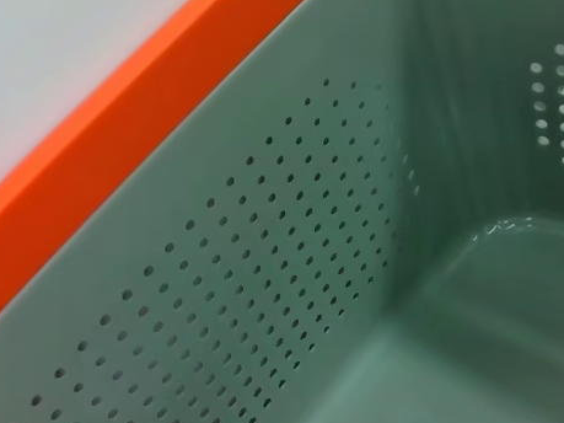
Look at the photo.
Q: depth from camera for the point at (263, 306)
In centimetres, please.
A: 28.2 centimetres
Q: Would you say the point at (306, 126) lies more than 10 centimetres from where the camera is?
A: yes
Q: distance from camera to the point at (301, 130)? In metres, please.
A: 0.260 metres
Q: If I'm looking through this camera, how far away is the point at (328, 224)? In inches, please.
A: 11.4 inches
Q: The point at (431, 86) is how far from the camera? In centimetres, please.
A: 29.4 centimetres
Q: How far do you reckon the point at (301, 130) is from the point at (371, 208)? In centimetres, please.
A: 6.0 centimetres
